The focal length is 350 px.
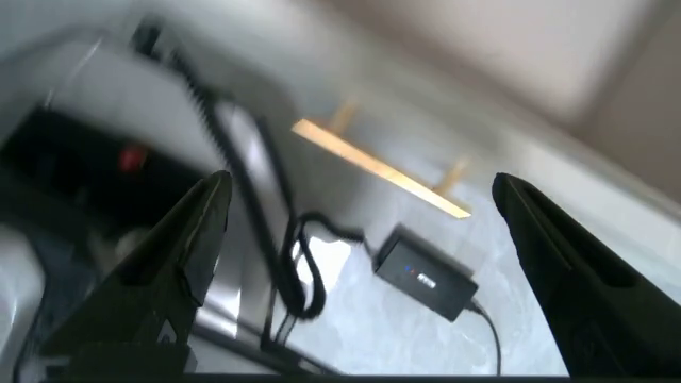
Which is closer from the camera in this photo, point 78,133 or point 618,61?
point 618,61

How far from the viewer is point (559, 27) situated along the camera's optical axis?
1.064 ft

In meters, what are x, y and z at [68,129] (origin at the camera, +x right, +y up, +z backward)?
(-0.373, 0.086, -0.479)

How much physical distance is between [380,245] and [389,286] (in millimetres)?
104

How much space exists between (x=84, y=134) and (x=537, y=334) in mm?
964

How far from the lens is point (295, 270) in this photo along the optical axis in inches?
20.95

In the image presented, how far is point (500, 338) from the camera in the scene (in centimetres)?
79.7

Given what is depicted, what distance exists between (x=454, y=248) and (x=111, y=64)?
692mm

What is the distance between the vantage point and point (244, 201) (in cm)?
47.9

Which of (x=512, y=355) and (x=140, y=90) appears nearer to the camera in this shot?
(x=140, y=90)

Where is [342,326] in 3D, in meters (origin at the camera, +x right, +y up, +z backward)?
(0.012, -0.316, -0.809)

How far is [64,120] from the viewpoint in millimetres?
477

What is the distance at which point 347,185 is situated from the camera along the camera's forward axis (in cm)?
72.0

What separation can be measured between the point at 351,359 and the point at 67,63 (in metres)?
0.791

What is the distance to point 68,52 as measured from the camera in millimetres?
459

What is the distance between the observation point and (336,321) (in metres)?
0.807

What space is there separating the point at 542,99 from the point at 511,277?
21.38 inches

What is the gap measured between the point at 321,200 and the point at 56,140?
44.7 centimetres

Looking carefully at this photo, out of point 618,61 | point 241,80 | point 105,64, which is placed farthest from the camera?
point 241,80

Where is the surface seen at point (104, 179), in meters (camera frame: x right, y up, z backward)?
(-0.331, 0.017, -0.493)

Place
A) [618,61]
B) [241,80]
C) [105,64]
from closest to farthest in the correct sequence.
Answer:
1. [618,61]
2. [105,64]
3. [241,80]

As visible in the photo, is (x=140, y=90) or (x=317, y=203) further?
(x=317, y=203)

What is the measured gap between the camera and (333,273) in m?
0.777
